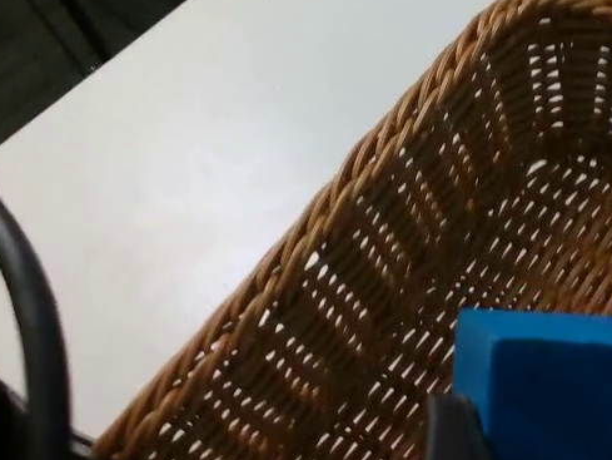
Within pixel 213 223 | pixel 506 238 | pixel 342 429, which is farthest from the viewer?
pixel 213 223

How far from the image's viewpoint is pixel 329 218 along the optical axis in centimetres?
28.6

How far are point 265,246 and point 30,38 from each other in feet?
5.988

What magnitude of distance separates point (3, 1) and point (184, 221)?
197.3cm

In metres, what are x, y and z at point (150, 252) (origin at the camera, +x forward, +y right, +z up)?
(0.509, -0.102, -0.015)

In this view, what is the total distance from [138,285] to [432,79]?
0.261 metres

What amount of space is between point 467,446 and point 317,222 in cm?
19.0

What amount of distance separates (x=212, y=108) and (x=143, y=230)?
113mm

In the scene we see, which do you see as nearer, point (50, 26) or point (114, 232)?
point (114, 232)

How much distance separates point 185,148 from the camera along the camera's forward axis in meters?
0.558

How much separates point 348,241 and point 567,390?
0.655ft

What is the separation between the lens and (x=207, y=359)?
26.2cm

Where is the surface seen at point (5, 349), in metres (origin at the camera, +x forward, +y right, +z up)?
(0.492, -0.189, -0.075)

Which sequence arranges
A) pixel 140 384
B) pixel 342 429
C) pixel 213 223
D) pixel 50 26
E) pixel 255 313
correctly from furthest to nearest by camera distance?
pixel 50 26, pixel 213 223, pixel 140 384, pixel 342 429, pixel 255 313

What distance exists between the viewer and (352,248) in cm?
30.2

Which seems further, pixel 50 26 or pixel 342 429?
pixel 50 26

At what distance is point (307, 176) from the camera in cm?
51.6

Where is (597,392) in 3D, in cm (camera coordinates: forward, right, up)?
(9.9, 3.8, -2.1)

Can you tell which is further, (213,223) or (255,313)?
(213,223)

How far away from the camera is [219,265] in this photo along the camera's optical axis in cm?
49.0

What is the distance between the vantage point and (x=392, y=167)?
0.991 feet

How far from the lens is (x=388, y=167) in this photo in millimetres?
300

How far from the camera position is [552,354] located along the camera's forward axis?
100 mm
